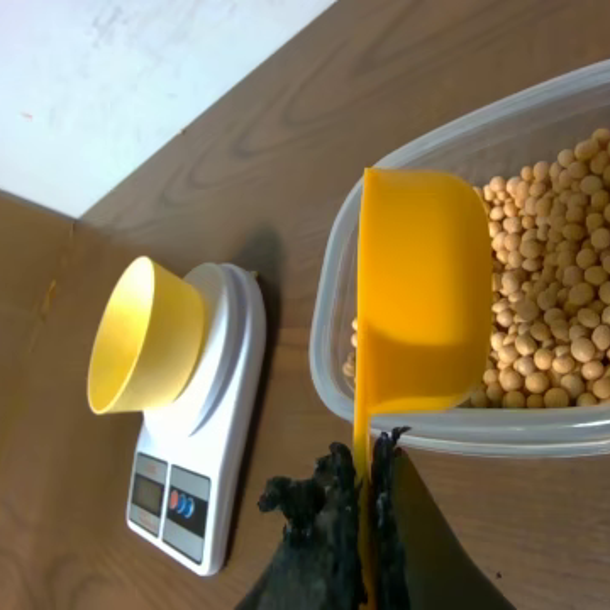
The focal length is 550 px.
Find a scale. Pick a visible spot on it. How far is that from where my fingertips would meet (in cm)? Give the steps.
Where the fingertips would meet: pixel (347, 504), depth ≈ 9.5 cm
Scale: pixel (190, 446), depth ≈ 39.7 cm
Ahead = object depth - fingertip depth = 39.7 - 9.5 = 30.2 cm
Right of the fingertips ≈ -11.4 cm
Down from the fingertips ≈ 7.0 cm
Distance = √(ahead² + right² + down²) = √(30.2² + (-11.4)² + 7.0²) = 33.0 cm
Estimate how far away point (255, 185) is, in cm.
51.0
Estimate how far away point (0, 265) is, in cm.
103.2
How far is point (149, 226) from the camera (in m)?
0.726
